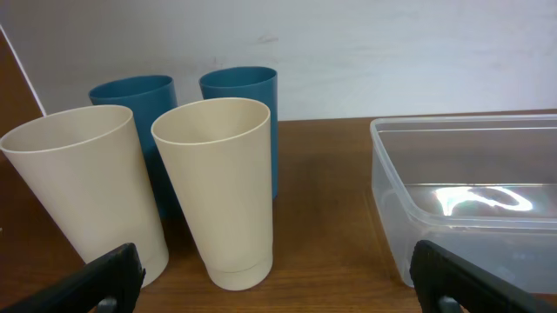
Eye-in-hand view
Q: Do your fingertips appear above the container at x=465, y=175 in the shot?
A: no
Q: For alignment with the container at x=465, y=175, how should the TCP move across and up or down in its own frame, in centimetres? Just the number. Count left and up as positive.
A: [-25.1, -11.6]
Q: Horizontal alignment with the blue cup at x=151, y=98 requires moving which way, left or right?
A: left
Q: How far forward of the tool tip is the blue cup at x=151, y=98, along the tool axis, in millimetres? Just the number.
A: 214
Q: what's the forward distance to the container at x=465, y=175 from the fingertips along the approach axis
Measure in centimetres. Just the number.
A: 25.9
